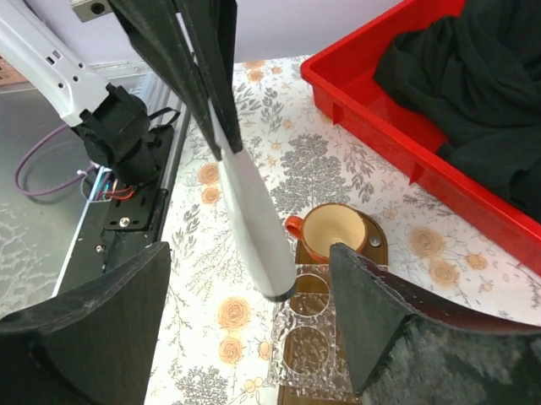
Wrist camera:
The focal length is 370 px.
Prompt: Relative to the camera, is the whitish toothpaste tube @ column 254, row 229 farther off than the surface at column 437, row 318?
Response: Yep

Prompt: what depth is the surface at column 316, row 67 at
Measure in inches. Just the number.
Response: 20.8

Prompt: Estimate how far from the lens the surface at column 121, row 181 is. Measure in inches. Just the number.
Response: 20.8

